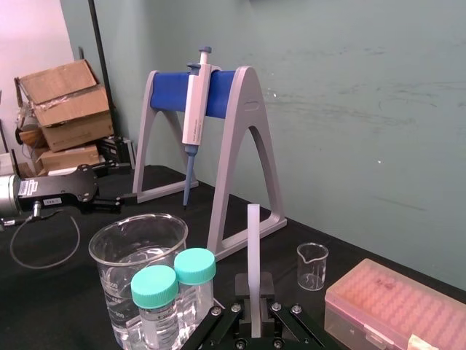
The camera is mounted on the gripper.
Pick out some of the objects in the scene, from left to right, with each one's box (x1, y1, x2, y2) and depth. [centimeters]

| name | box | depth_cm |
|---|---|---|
| brown cardboard box | [19, 60, 113, 152] | 160.4 |
| brown cardboard box | [39, 145, 99, 172] | 165.2 |
| small glass beaker | [89, 214, 188, 349] | 31.2 |
| bottle with teal cap | [131, 265, 181, 350] | 20.7 |
| blue gray pipette stand | [133, 66, 286, 260] | 38.5 |
| bottle with teal cap | [174, 248, 216, 333] | 22.7 |
| white pipette | [182, 47, 220, 209] | 41.8 |
| small glass beaker | [297, 243, 328, 291] | 38.2 |
| pink pipette tip box | [325, 259, 466, 350] | 27.5 |

